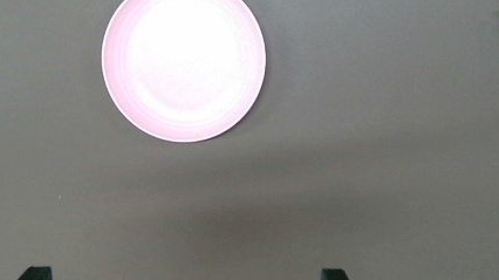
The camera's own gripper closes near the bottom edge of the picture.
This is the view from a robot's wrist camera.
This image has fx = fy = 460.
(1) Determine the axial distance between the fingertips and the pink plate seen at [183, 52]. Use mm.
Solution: ~399 mm
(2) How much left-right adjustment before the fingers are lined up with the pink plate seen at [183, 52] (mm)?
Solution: left by 31 mm
